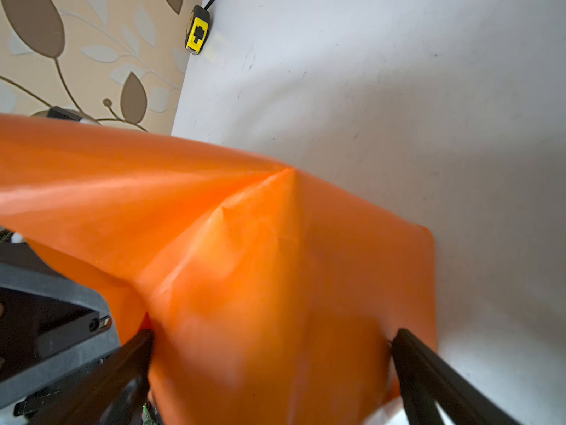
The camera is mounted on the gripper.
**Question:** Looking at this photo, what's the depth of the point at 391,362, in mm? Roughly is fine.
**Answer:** 100 millimetres

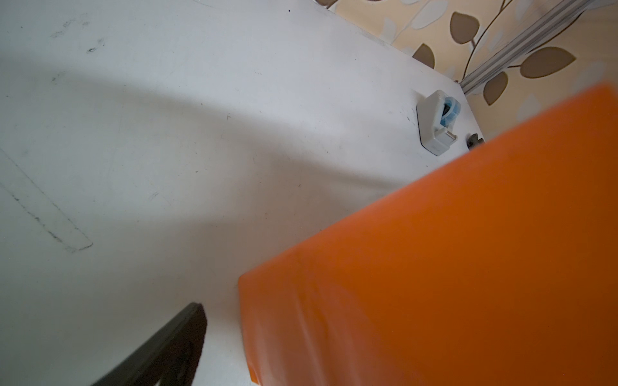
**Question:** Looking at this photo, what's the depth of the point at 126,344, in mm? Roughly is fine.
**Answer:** 143 millimetres

